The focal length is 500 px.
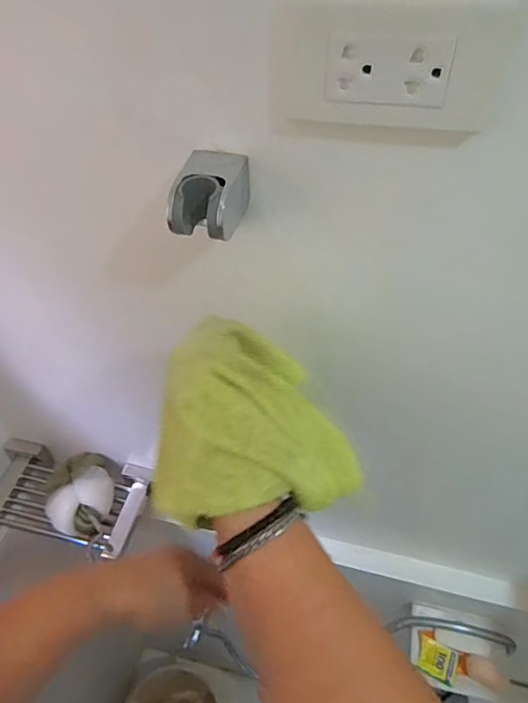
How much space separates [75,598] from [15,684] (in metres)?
0.059

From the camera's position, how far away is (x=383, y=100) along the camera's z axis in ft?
0.974

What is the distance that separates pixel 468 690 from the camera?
29.18 inches

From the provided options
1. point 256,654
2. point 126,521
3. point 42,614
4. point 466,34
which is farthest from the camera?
point 126,521

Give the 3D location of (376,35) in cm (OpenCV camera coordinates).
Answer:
(6.2, -17.4, 27.2)

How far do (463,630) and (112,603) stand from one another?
642 millimetres

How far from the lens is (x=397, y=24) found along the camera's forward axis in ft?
0.871

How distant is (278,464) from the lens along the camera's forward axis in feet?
1.033

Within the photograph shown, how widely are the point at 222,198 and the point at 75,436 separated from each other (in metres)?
0.571

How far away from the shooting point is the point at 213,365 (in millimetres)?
306

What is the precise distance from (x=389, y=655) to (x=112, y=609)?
20.0 centimetres

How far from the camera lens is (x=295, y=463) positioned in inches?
13.25

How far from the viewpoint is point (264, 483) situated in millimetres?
300

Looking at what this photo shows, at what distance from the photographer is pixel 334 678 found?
281mm

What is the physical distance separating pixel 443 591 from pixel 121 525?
20.00 inches

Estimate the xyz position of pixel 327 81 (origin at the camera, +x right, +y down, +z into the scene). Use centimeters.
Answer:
(3.8, -16.1, 29.4)

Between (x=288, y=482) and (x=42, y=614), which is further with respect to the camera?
(x=42, y=614)

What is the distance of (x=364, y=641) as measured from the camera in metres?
0.297

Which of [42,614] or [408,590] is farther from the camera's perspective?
[408,590]

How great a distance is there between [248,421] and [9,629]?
21.6cm

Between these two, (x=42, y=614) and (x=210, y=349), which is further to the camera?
(x=42, y=614)

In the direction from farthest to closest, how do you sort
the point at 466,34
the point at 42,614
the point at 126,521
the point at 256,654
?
the point at 126,521, the point at 42,614, the point at 256,654, the point at 466,34

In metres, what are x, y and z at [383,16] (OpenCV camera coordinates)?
(0.064, -0.180, 0.264)
